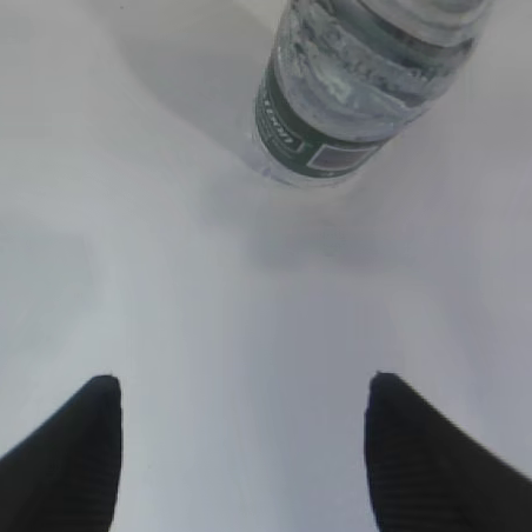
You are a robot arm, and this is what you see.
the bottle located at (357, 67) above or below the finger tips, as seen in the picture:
above
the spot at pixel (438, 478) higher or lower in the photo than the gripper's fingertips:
lower
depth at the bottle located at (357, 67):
16.2 centimetres
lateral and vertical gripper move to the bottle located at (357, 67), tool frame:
3.2 centimetres to the right, then 6.6 centimetres up
